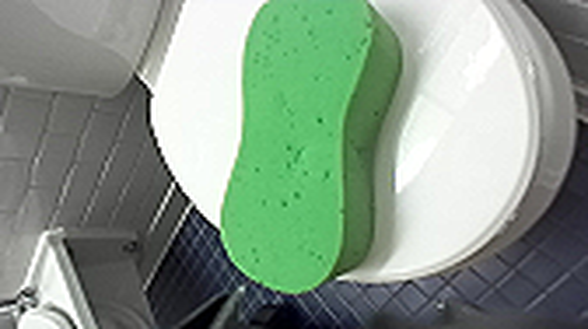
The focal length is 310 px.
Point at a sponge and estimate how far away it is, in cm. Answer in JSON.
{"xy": [302, 141], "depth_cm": 22.5}
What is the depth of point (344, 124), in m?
0.208
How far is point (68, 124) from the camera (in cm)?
71.1
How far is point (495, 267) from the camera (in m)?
0.566
